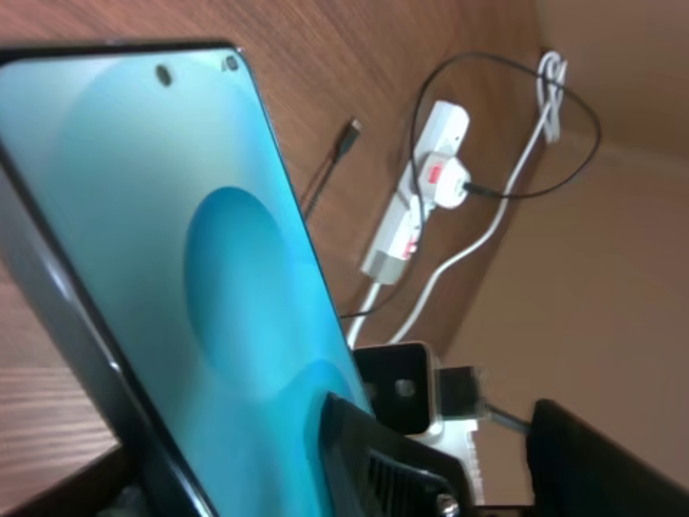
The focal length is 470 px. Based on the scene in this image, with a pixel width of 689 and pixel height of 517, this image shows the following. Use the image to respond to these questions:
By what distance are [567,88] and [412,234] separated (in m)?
0.41

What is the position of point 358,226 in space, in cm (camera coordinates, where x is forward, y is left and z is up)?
(46.3, -1.4, 3.2)

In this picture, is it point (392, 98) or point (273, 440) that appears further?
point (392, 98)

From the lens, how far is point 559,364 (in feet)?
2.44

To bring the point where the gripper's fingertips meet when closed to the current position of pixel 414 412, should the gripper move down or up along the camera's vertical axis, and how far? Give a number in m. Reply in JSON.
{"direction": "down", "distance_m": 0.032}

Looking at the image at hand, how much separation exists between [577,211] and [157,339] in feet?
2.73

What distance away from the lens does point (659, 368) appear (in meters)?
0.67

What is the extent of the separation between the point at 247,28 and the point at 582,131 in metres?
0.69

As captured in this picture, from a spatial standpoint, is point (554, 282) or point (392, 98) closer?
point (392, 98)

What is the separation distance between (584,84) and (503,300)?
1.223ft

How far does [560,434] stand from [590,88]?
74.0 centimetres

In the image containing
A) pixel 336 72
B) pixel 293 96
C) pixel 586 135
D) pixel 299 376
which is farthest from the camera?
pixel 586 135

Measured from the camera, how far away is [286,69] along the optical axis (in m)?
0.32

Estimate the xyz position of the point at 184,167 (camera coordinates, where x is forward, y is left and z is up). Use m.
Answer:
(0.080, 0.027, 0.015)

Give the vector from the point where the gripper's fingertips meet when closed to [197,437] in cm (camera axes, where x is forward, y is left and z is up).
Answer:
(-2.2, 2.7, 0.6)

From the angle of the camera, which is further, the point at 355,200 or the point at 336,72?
the point at 355,200

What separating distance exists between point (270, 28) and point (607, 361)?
0.69m

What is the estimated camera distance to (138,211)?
70mm

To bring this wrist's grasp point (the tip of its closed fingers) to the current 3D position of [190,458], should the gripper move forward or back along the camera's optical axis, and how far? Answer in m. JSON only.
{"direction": "back", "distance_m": 0.023}

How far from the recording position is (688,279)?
0.67 meters

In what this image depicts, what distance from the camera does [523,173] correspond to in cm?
78.4

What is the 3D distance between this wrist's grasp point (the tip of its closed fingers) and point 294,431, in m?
0.02

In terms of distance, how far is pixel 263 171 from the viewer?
104 mm

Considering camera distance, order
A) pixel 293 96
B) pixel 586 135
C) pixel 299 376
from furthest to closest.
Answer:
pixel 586 135, pixel 293 96, pixel 299 376

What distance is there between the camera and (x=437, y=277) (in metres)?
0.67

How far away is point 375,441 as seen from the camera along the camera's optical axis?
115 mm

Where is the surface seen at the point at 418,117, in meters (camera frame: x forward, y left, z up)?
(0.469, -0.075, 0.143)
